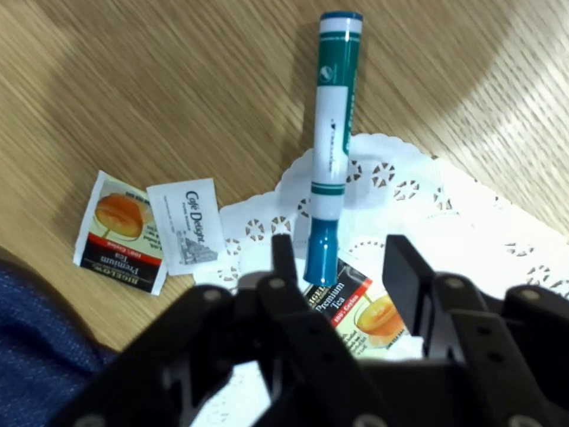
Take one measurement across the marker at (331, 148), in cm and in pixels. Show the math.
Actual span ≈ 1.8 cm
Edge pixels: (313, 147), (349, 150)
Span in the image = √((349 - 313)² + (150 - 147)²) = 36 px
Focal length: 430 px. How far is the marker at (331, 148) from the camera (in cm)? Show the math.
Distance = focal length × actual span / span in the image = 430 × 1.8 / 36 = 21.5 cm
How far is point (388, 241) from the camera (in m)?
0.161
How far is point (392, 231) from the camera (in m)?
0.242
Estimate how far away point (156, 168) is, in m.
0.248
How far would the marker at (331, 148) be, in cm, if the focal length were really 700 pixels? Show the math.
Distance = focal length × actual span / span in the image = 700 × 1.8 / 36 = 35.0 cm
